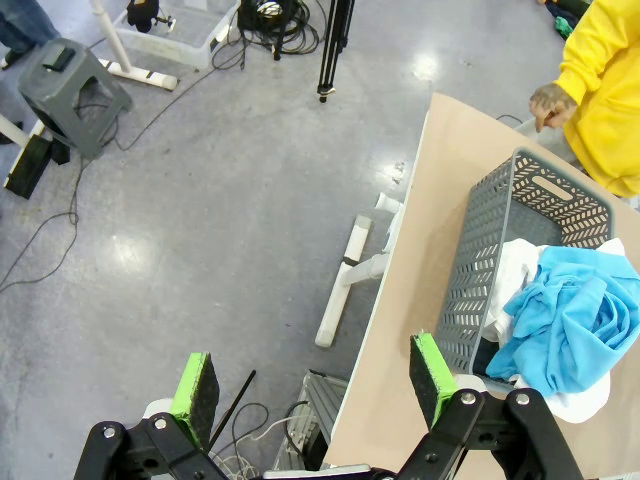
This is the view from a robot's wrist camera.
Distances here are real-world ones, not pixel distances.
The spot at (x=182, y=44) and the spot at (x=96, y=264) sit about 0.982 meters from each other.
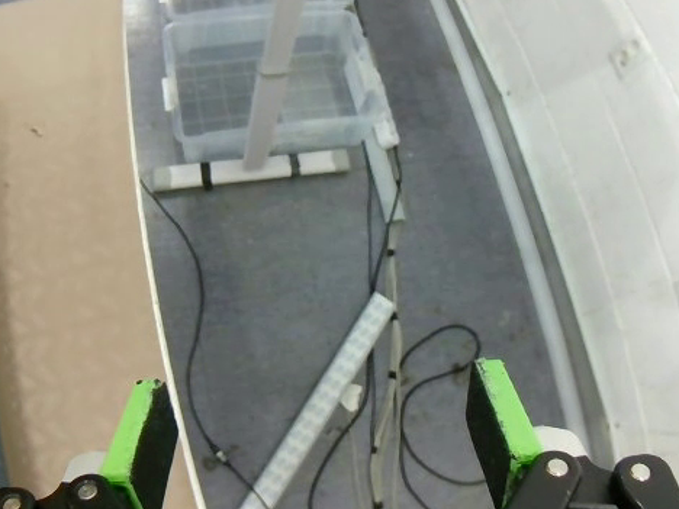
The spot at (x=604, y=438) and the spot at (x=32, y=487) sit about 1.374 meters from each other.
